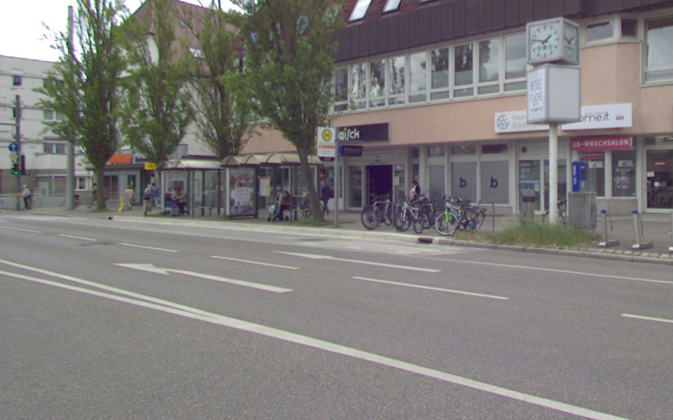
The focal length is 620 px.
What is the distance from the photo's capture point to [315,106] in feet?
76.7

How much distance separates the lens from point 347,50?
1135 inches

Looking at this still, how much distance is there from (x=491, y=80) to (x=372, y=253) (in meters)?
13.0

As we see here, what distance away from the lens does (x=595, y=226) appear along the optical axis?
14.0 metres

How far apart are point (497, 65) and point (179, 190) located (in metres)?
17.5

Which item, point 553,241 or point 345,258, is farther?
point 553,241

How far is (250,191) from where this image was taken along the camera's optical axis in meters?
28.7

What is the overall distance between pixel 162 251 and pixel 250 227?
8575 millimetres

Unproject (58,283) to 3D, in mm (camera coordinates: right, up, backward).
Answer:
(-3997, -1025, -9904)

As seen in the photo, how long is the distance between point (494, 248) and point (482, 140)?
31.3 ft

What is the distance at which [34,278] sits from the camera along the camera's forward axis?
1061 cm

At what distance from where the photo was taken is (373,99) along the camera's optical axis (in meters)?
28.4

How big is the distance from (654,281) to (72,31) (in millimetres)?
42496

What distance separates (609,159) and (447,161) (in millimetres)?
7340

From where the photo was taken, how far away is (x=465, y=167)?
2578cm

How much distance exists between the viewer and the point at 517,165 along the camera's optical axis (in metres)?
23.7

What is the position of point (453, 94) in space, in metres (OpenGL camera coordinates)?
(4.79, 4.57, -24.82)

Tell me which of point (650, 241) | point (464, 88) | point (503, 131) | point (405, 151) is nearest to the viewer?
point (650, 241)

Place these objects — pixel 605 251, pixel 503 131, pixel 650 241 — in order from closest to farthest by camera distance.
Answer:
pixel 605 251 < pixel 650 241 < pixel 503 131

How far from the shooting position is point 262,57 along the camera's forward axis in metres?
23.4

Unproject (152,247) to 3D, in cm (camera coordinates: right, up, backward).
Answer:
(-432, -85, -1591)

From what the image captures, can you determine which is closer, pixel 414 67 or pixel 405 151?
pixel 414 67

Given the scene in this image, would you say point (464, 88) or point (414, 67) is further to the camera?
point (414, 67)
